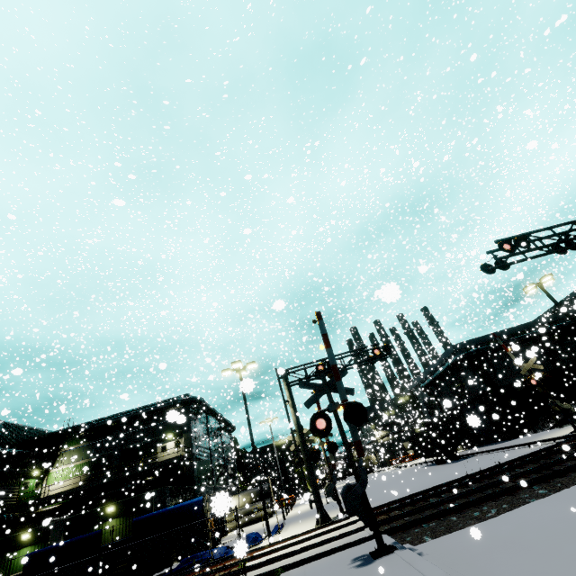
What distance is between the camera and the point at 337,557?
8711 millimetres

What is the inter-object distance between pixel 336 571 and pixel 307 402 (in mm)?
4261

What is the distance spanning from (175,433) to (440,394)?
36.1 metres

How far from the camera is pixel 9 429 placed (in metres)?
29.3

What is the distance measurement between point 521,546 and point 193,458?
33452mm

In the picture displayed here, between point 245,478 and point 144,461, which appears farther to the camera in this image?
point 245,478

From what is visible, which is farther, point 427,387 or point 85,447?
point 427,387

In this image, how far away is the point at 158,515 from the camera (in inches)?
647

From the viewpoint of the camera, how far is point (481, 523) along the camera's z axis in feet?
27.7

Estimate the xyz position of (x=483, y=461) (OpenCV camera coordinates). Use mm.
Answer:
(15378, 13610, 22625)

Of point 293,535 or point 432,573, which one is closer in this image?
point 432,573

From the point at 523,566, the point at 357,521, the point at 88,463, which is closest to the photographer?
the point at 523,566

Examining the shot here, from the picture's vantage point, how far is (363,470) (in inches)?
332

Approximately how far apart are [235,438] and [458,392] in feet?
186

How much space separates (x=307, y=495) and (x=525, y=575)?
14.5 feet

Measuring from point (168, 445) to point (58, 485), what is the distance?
12081 mm

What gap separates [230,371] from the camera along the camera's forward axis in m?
20.2

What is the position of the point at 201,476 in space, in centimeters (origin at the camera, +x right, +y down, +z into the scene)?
(-1021, 2216, 3384)

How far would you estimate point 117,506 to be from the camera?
23672 mm

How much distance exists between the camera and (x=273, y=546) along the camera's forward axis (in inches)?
558

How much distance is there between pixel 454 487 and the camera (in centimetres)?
1366

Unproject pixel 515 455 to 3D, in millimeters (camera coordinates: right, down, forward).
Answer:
(15646, 11556, 19828)

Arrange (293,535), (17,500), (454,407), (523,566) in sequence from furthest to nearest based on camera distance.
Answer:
(454,407), (17,500), (293,535), (523,566)
